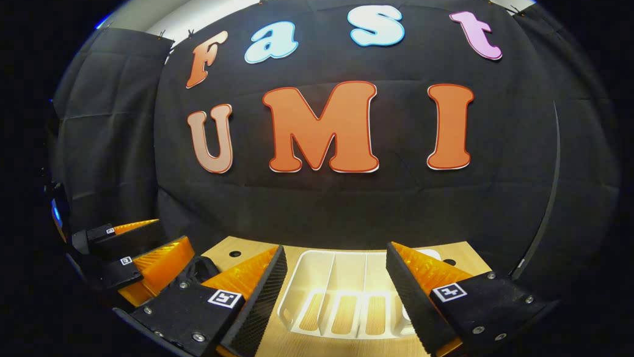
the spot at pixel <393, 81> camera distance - 18.9 in.
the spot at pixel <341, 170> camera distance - 24.3 in.
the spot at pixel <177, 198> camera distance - 37.3 in.
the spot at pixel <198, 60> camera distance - 25.5 in.
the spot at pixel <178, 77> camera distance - 27.4 in.
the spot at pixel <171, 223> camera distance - 35.5 in.
